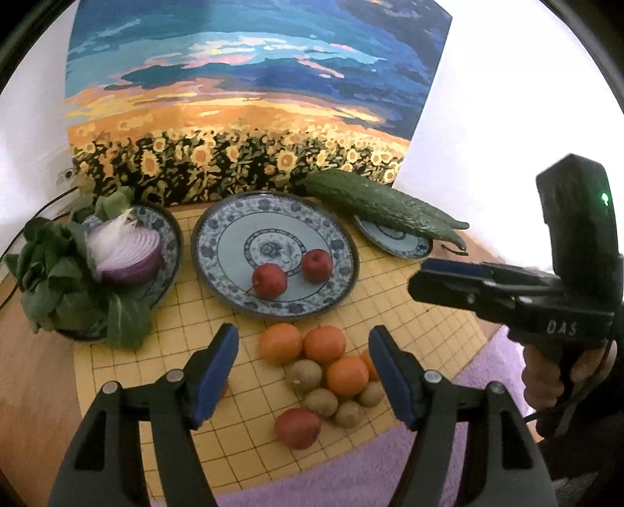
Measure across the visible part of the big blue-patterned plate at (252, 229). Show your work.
Real size ≈ 17.3 cm
Opposite edges: (191, 251), (358, 260)
Apparent size = sqrt((358 - 191)^2 + (260 - 251)^2) = 167 px
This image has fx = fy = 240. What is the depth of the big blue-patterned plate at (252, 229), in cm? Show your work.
Depth = focal length * real size / apparent size = 240 * 17.3 / 167 = 24.9 cm
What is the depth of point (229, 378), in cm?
16.7
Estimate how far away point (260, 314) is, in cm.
18.8
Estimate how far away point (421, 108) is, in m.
0.292
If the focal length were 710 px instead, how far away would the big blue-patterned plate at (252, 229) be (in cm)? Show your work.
Depth = focal length * real size / apparent size = 710 * 17.3 / 167 = 73.6 cm
